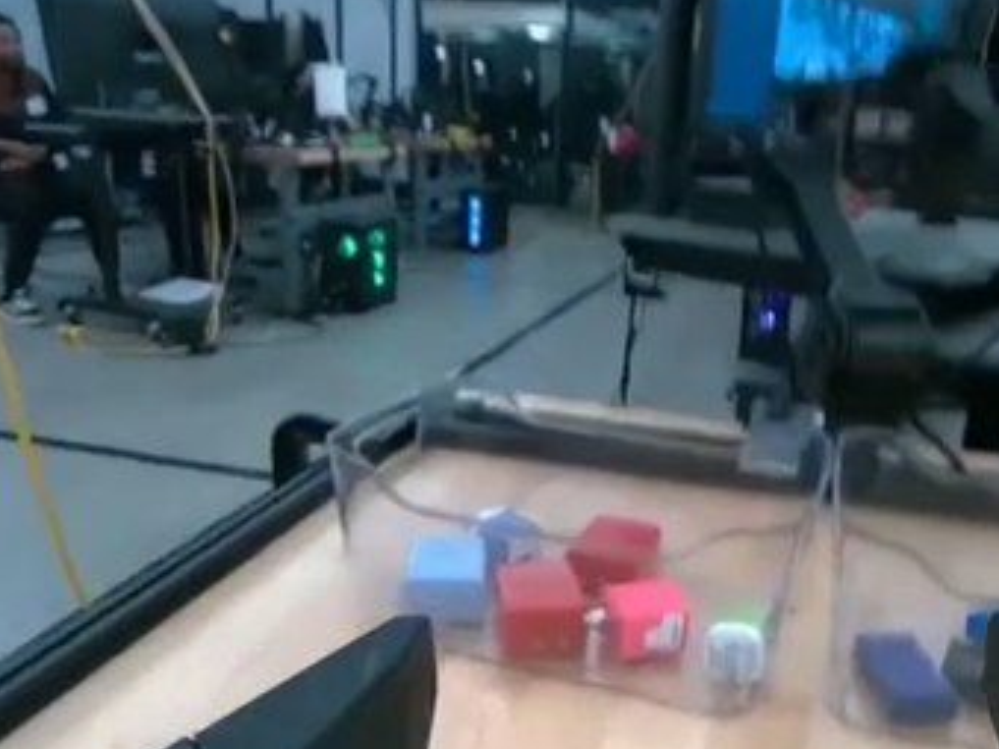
distance from fingertips to the blue block at <443, 591> ... 399 mm.
the red block at <540, 591> left/right from fingers ... 51 mm to the left.
forward reach from the jaw tips to the red block at <540, 591> ... 349 mm.
